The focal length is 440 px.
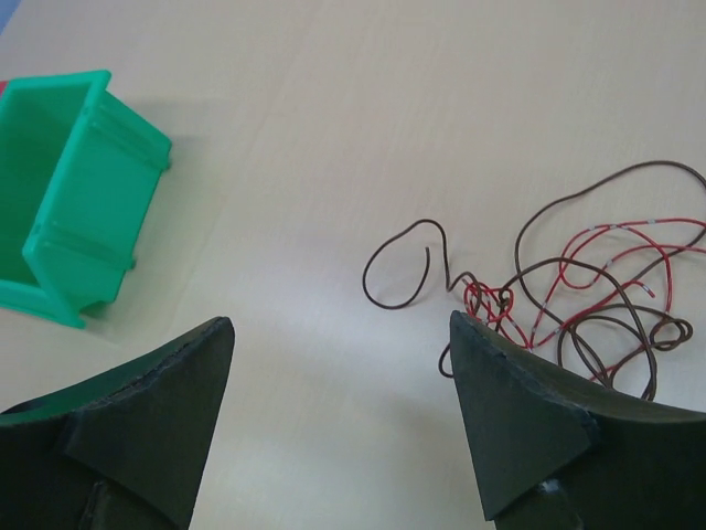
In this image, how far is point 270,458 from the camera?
0.25 m

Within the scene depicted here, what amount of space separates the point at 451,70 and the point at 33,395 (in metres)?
0.40

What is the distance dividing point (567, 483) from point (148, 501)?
8.0cm

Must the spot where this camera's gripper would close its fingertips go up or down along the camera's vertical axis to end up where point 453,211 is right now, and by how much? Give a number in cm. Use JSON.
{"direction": "up", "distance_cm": 5.3}

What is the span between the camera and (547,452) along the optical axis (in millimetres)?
74

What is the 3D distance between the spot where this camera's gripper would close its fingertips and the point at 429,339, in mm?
104

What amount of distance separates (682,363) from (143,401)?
8.62 inches

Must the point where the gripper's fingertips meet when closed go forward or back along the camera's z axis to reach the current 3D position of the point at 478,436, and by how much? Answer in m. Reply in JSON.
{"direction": "back", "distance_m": 0.033}

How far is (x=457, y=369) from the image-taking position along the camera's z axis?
0.462ft

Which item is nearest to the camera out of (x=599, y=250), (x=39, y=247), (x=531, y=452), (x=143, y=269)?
(x=531, y=452)

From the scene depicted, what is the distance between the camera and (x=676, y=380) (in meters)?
0.19

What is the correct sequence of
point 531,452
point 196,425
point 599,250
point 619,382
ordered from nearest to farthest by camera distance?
point 531,452 < point 196,425 < point 619,382 < point 599,250

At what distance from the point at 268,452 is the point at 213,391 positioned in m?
0.14

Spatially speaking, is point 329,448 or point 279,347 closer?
point 329,448

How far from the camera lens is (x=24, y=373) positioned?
0.35 meters

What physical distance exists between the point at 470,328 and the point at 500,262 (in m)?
0.12

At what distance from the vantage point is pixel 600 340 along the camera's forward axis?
21.0cm

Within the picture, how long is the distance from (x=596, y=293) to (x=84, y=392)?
8.62 inches

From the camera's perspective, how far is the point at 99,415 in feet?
0.24

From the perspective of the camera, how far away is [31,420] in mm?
62

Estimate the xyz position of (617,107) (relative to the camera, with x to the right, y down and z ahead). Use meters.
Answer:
(0.147, -0.090, 0.242)

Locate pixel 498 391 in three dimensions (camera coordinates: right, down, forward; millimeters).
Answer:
(33, 28, 100)

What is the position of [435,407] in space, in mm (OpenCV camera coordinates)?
(42, 73, 228)

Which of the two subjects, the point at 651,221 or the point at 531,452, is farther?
the point at 651,221

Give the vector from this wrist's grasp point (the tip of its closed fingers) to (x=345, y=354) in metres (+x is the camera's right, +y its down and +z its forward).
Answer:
(0.000, 0.032, 0.107)

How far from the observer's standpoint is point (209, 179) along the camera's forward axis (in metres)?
0.34

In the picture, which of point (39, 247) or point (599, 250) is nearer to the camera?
point (599, 250)
